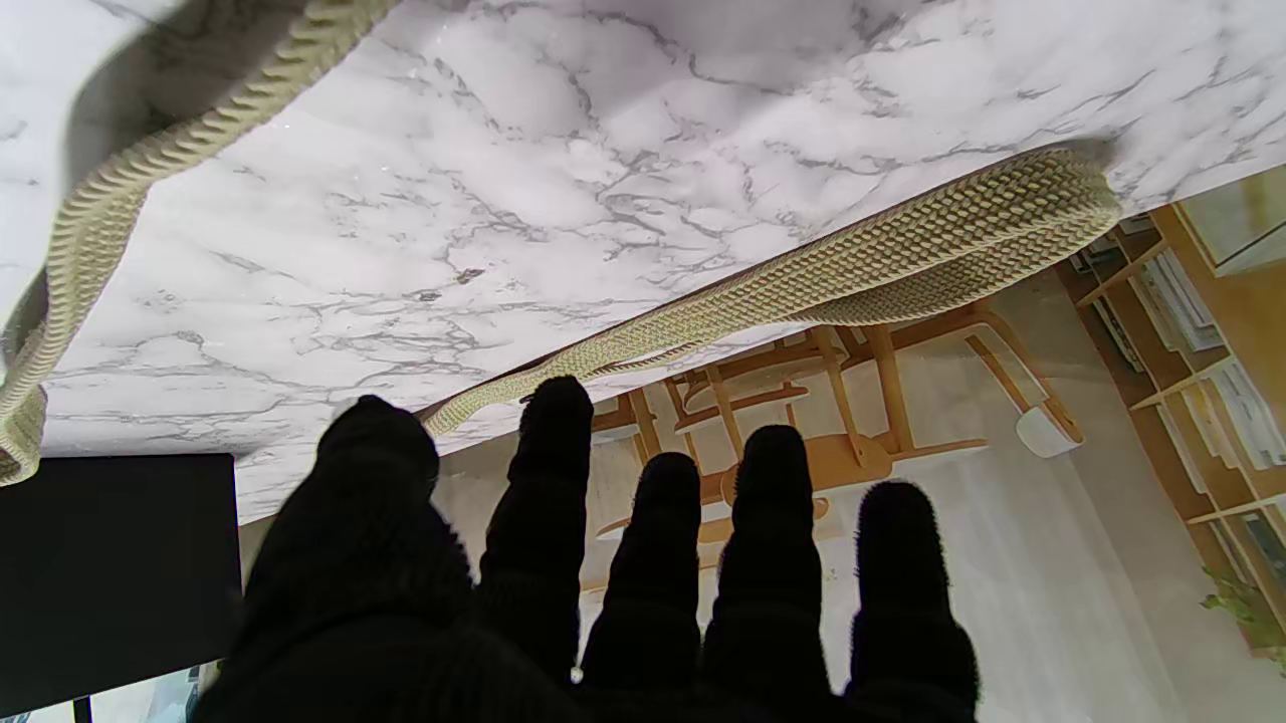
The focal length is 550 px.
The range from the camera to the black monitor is 345 millimeters.
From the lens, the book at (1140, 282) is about 550 millimeters away.
